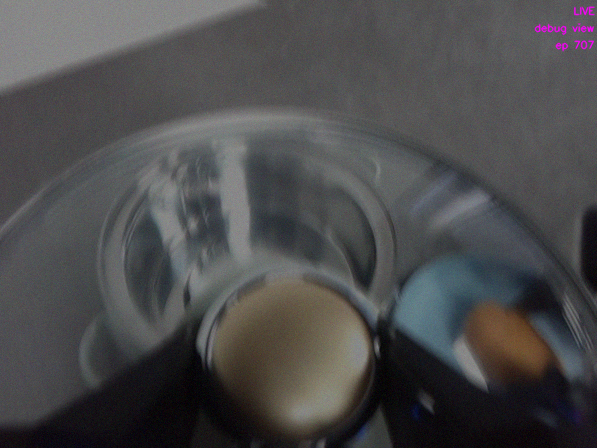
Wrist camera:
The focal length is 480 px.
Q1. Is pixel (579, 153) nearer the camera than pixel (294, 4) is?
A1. Yes.

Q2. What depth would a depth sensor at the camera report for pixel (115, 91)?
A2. Approx. 695mm.

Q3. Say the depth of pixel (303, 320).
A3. Approx. 109mm.

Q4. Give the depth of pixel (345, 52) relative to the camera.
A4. Approx. 766mm.

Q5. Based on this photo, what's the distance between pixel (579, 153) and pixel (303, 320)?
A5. Approx. 658mm.

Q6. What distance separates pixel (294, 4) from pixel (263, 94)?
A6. Approx. 246mm.

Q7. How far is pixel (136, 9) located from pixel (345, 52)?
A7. Approx. 322mm.

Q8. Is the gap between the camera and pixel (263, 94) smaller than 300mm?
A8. No.

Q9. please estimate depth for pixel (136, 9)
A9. Approx. 731mm.

